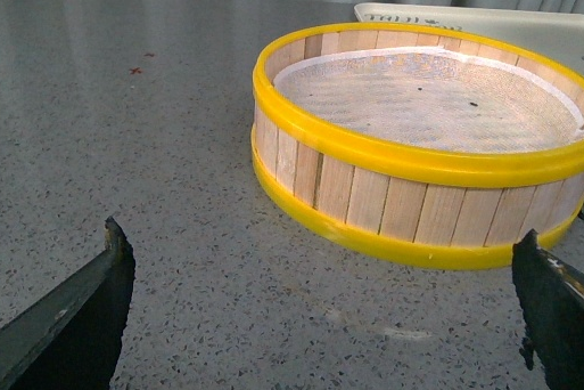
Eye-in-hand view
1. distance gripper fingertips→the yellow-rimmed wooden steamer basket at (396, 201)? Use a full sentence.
Right now, the yellow-rimmed wooden steamer basket is 0.125 metres from the gripper tips.
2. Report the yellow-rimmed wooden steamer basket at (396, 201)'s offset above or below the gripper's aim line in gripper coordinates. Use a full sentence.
The up/down move of the end effector in its own frame that lines it up with the yellow-rimmed wooden steamer basket at (396, 201) is 0.055 metres down.
